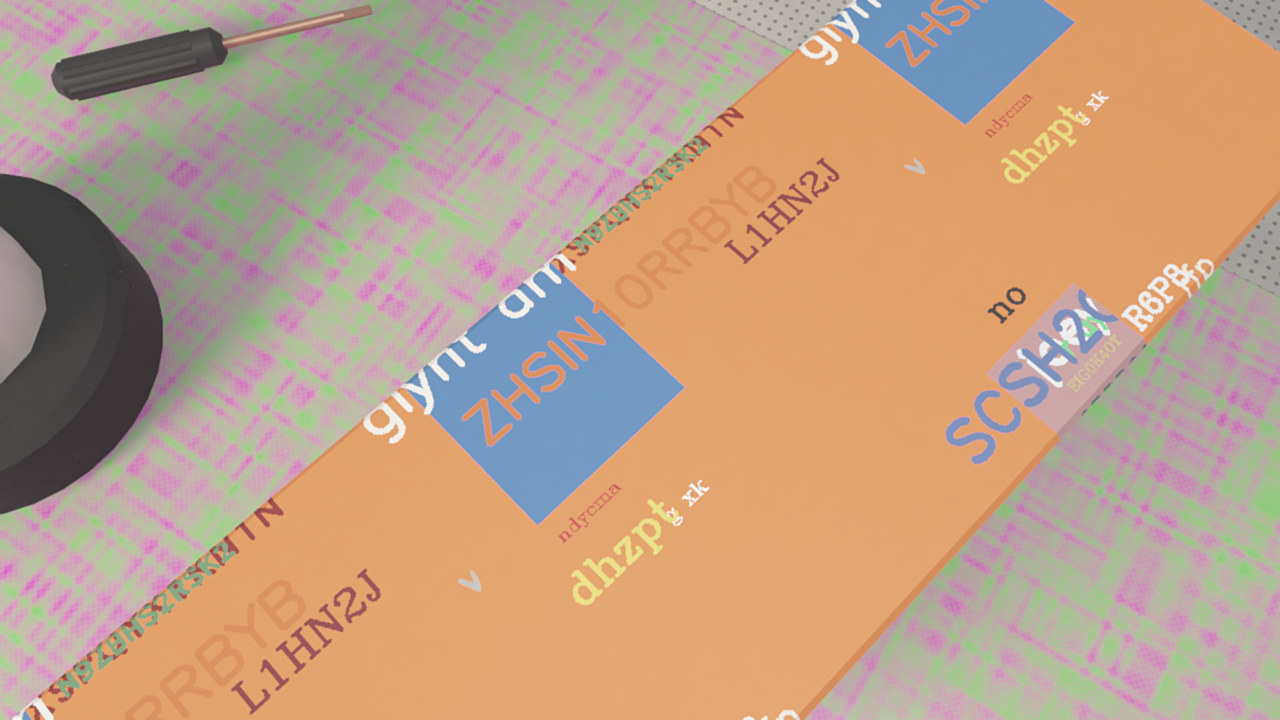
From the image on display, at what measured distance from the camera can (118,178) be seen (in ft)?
1.251

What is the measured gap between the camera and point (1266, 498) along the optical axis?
1.094ft

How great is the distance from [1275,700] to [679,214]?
10.80 inches

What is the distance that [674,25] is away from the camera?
0.404 m

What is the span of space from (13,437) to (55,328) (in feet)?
0.112

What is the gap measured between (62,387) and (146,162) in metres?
0.105

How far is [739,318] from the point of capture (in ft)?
0.425

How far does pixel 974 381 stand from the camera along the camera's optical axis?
0.126 metres

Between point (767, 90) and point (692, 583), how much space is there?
0.065 metres

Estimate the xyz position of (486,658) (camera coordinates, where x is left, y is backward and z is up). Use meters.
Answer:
(0.016, -0.115, -0.031)

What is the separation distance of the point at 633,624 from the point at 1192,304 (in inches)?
12.09

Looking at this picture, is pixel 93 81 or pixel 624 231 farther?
pixel 93 81

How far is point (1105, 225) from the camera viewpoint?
0.439 feet

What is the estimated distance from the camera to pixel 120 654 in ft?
0.378

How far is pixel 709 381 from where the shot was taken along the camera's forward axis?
12.7cm

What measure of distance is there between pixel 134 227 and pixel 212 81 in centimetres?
6.3

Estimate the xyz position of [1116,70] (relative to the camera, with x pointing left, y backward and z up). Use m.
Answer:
(-0.062, -0.143, 0.038)

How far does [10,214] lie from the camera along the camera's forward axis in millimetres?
336

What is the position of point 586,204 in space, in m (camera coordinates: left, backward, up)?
(0.018, -0.375, 0.053)

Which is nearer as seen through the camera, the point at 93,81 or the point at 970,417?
the point at 970,417

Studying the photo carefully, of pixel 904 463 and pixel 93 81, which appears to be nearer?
pixel 904 463
